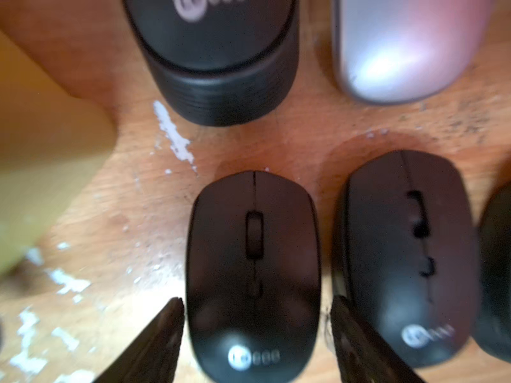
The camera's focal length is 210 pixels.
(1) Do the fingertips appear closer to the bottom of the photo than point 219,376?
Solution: no
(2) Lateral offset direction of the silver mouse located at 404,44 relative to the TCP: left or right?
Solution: right
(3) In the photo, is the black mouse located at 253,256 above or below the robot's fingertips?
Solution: above
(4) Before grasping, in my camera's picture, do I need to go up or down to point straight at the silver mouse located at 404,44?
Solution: up
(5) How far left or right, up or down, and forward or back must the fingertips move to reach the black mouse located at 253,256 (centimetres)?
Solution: left 0.3, up 2.9, forward 0.0
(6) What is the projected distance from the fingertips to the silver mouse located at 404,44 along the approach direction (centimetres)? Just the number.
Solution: 2.8
